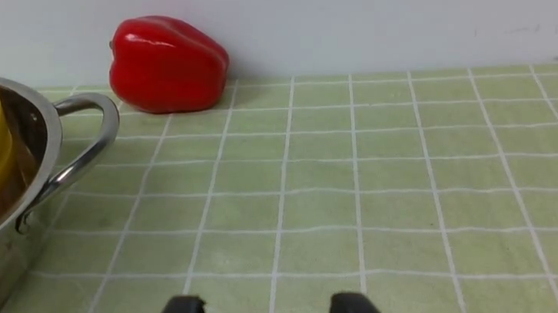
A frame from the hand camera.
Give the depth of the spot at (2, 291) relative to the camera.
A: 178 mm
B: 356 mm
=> B
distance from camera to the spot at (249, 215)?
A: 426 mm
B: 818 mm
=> A
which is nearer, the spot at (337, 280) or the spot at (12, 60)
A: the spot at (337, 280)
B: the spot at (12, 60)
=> A
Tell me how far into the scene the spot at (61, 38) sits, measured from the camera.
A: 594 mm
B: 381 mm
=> A
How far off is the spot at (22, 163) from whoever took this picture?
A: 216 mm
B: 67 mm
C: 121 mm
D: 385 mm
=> D
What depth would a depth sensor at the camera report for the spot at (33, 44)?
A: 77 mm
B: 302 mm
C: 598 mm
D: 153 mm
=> C
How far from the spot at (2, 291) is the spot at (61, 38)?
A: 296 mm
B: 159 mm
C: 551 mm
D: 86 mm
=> A
